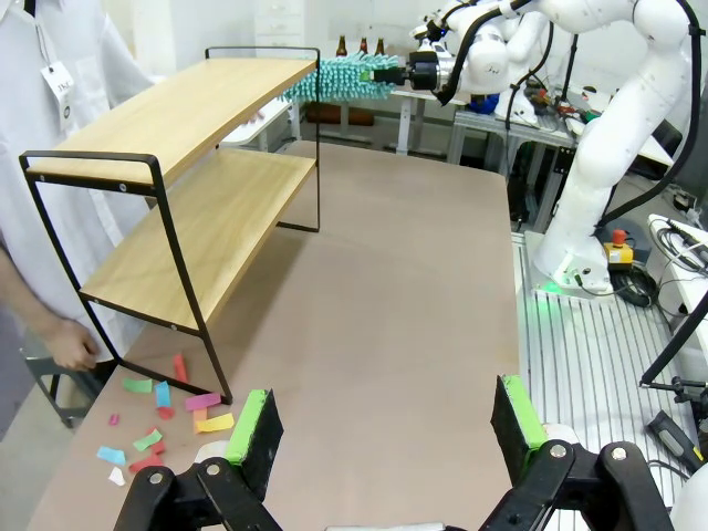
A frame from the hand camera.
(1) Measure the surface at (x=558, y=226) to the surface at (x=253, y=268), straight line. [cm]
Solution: 68.6
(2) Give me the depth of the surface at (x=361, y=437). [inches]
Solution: 19.3
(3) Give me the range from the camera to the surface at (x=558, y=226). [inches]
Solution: 34.2
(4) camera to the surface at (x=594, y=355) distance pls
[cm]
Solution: 76.9
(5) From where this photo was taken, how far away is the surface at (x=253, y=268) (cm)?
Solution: 71.1
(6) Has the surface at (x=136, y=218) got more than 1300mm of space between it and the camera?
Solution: No
